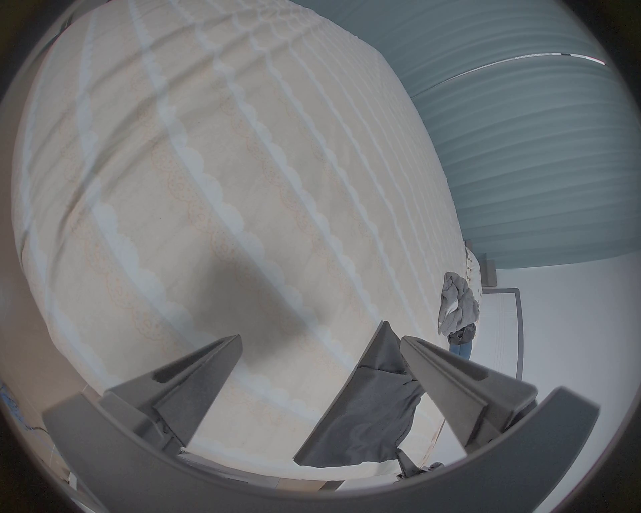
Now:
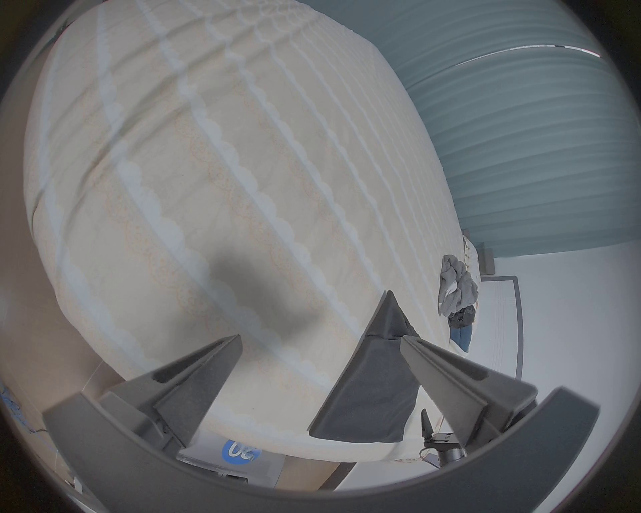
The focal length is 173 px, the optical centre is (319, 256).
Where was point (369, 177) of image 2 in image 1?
[370, 200]
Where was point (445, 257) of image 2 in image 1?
[447, 274]
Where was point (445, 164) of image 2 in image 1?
[449, 174]
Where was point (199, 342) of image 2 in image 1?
hidden
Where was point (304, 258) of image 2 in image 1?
[295, 300]
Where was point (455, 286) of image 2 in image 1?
[456, 304]
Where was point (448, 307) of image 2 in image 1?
[448, 327]
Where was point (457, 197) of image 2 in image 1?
[461, 208]
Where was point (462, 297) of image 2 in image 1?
[463, 316]
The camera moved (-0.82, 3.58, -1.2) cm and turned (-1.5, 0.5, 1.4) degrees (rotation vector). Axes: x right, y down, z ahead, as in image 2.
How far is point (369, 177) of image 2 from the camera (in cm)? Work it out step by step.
In image 1: (370, 200)
Lens distortion: too large to triangulate
Depth by eye ≈ 26.2 cm
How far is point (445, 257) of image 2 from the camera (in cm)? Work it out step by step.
In image 1: (447, 274)
Lens distortion: too large to triangulate
Depth by eye ≈ 55.1 cm
